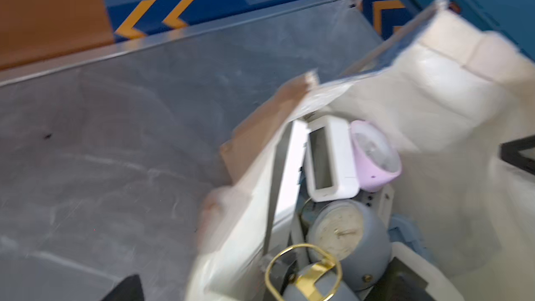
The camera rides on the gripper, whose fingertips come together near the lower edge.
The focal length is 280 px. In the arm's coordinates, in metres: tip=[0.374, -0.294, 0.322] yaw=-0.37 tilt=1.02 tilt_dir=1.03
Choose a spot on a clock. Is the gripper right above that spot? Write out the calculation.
Clock: pixel (349, 231)
Going straight down, the gripper lands at: (226, 298)
Offset right in the picture ≈ 0.137 m
Offset up in the picture ≈ 0.061 m
Picture right, in the arm's axes = (cos(yaw), sin(yaw)) = (cos(-0.37), sin(-0.37)) = (0.932, -0.362)
Picture up, in the arm's axes = (-sin(yaw), cos(yaw)) = (0.362, 0.932)
Move = offset right * picture right + offset up * picture up = 0.137 * (0.932, -0.362) + 0.061 * (0.362, 0.932) = (0.150, 0.007) m
Target = tip + move = (0.374, -0.294) + (0.150, 0.007) = (0.524, -0.287) m
Distance to move = sqrt(0.150^2 + 0.007^2) = 0.150 m
Lined up (within 0.02 m)? 0.150 >= 0.02, so no
